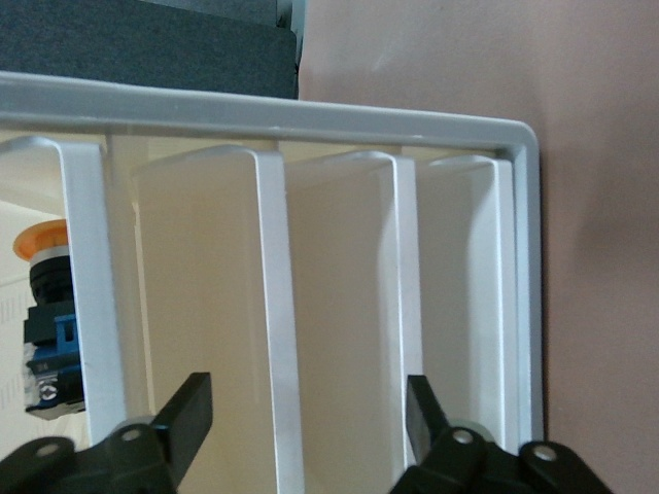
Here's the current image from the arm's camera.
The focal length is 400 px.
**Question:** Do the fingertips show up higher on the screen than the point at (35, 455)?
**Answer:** Yes.

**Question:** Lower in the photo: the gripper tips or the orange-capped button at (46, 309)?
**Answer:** The gripper tips.

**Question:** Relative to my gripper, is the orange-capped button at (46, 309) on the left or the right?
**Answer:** Left.

